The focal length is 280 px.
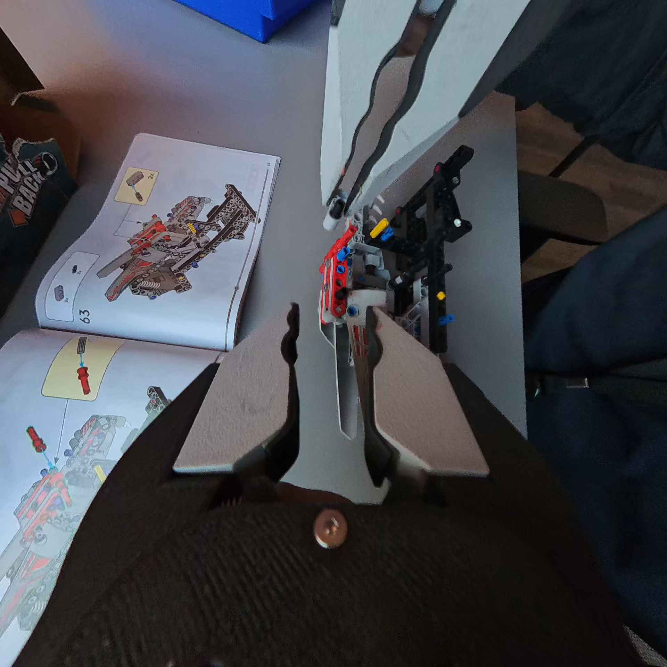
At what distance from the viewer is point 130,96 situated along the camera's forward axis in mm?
267

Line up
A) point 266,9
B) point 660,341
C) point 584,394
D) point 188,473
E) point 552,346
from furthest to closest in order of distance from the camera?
point 266,9 > point 552,346 > point 584,394 > point 660,341 > point 188,473

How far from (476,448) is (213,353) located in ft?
0.55

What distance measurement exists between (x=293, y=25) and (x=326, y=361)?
410 millimetres

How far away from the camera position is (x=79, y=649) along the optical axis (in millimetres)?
38

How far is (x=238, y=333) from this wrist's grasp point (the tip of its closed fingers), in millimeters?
88

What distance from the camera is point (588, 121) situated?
271 mm

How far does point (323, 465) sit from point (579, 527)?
147 millimetres

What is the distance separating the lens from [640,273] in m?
0.22

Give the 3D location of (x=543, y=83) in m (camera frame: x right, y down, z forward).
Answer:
(0.185, -0.220, 0.246)

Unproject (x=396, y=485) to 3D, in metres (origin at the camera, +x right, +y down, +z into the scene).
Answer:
(0.014, 0.033, 0.061)

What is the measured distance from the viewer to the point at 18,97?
251mm

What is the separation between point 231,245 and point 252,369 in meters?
0.17

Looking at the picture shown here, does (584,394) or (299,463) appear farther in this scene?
(584,394)

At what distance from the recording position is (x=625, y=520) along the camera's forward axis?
0.19m

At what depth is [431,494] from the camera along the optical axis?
64 mm

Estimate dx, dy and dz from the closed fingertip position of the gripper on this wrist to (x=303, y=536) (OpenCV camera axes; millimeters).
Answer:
(-5, 51, -103)

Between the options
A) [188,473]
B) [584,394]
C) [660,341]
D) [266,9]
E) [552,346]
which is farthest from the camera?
[266,9]

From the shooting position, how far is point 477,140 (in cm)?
30.5

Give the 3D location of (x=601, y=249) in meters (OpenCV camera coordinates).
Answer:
(0.249, -0.078, 0.260)

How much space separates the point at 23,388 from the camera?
16.1cm

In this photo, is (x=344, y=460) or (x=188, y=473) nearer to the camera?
(x=188, y=473)

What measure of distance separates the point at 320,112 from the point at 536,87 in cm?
20.0

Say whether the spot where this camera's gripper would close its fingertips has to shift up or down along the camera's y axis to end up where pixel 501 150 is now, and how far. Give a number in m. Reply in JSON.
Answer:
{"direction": "up", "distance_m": 0.183}

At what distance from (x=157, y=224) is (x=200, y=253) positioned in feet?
0.15

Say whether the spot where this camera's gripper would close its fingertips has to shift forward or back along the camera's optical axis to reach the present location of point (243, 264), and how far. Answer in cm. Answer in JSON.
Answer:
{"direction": "forward", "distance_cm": 6.4}

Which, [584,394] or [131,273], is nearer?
[131,273]
